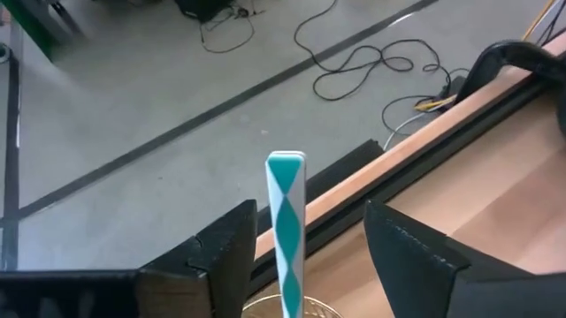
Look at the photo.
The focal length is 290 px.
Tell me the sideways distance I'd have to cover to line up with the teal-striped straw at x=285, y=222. Left by 1.0 cm
